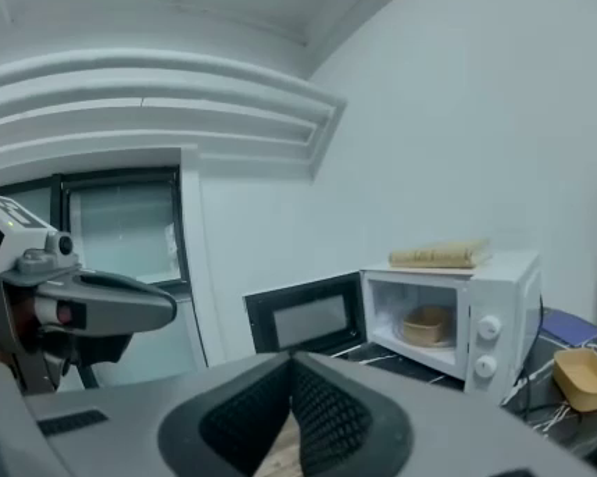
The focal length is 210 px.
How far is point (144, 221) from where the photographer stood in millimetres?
1276

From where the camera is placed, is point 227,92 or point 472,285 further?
point 227,92

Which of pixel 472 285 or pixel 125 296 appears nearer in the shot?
pixel 125 296

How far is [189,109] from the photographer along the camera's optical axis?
1.166 meters

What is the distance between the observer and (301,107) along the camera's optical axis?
141.1cm

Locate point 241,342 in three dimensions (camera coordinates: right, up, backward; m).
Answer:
(-0.382, -0.701, -1.287)

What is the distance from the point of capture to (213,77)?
3.533ft

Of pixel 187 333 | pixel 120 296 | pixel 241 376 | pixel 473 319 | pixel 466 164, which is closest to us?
pixel 241 376

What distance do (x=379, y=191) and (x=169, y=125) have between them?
1.467 m

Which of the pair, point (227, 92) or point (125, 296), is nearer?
point (125, 296)

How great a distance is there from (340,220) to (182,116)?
52.41 inches

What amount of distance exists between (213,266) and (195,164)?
67.0 cm

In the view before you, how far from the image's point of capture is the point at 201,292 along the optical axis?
3.862ft

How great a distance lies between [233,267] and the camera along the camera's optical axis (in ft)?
4.355

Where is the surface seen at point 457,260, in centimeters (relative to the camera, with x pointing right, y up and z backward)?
(32.4, -4.3, -37.1)

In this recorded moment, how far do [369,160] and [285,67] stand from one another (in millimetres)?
1252

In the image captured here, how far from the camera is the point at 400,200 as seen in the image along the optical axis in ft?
3.659

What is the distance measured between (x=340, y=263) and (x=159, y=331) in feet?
4.615

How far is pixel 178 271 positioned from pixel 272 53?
204.1 centimetres

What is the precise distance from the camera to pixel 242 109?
1364 millimetres

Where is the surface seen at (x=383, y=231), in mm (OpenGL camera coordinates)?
(515, 44, -1227)

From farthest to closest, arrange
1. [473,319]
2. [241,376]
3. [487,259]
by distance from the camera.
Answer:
[487,259] > [473,319] > [241,376]

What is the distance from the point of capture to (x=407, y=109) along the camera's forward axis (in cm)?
99.8
